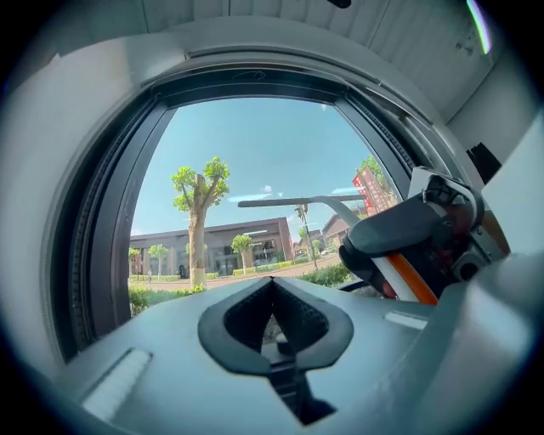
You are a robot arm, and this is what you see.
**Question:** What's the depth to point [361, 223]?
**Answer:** 84 millimeters

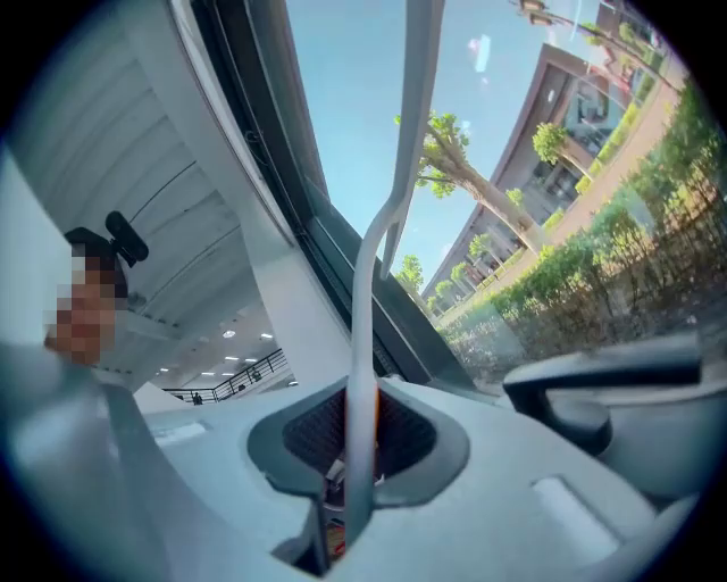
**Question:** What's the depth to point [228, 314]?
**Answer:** 1782 millimeters

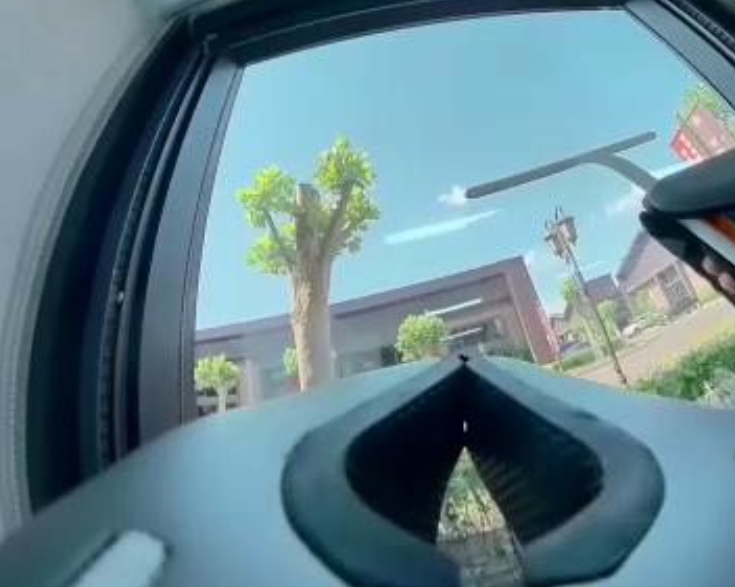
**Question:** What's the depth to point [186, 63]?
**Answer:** 345 millimeters

